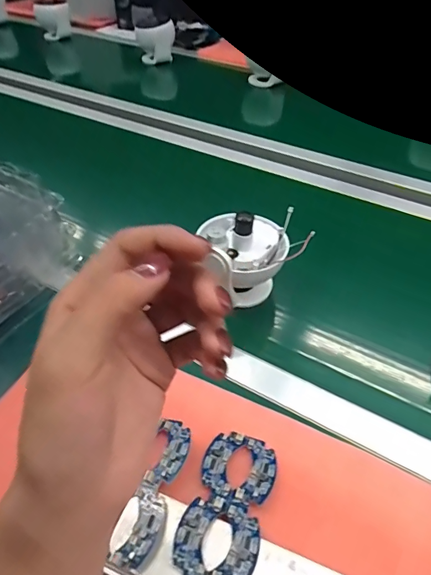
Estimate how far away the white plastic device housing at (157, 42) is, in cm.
121.7
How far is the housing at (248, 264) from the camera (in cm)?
54.0
